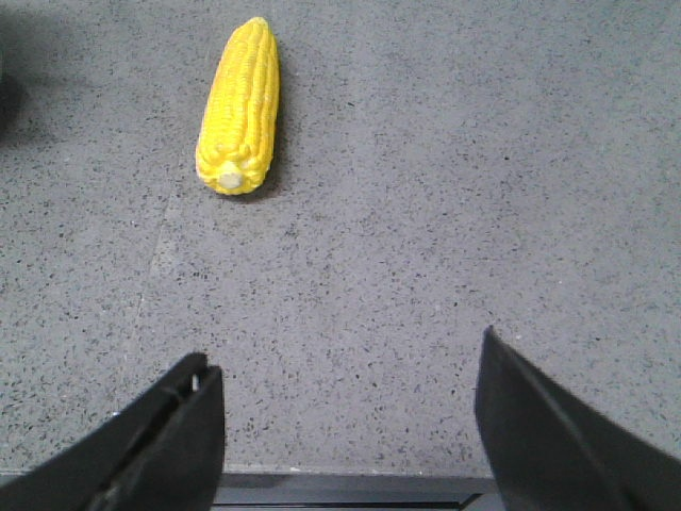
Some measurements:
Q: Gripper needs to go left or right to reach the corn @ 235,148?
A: left
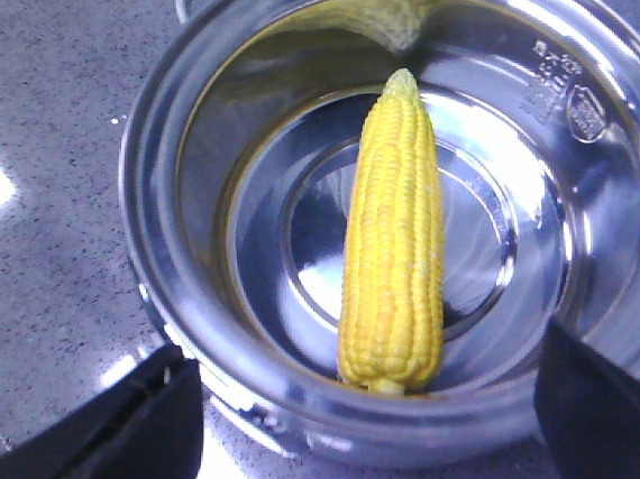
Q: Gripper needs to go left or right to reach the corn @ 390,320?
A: right
